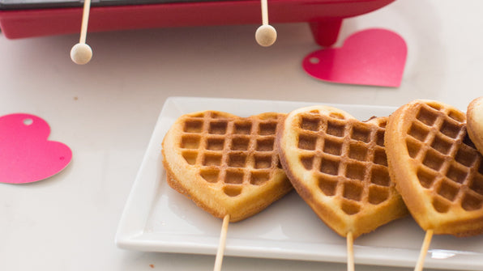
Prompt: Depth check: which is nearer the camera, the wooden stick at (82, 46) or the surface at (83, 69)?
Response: wooden stick at (82, 46)

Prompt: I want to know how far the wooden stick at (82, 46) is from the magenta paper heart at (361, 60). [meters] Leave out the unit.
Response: 0.171

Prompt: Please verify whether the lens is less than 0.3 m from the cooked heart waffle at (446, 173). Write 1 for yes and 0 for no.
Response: 0

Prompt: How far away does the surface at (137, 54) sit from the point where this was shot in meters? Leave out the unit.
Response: 0.664

